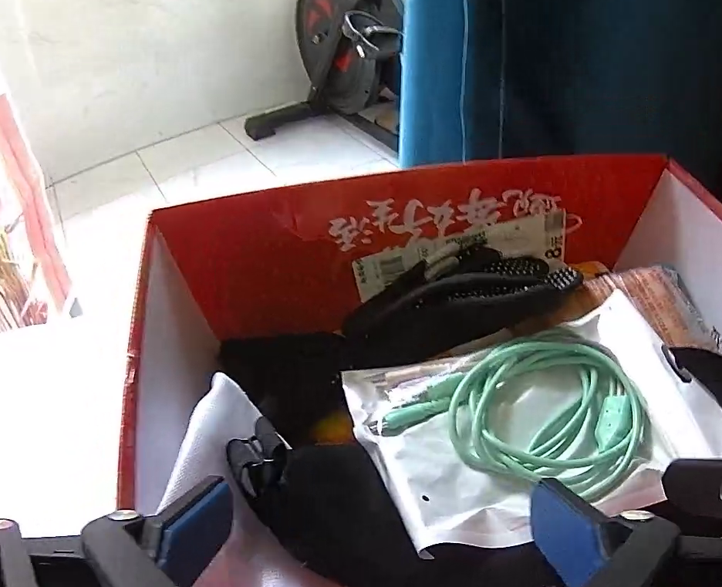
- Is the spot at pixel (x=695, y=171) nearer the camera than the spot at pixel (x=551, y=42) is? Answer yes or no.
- no
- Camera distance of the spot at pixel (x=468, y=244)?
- 0.327 m
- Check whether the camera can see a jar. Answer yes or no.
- no
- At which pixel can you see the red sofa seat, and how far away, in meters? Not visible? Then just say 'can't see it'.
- can't see it
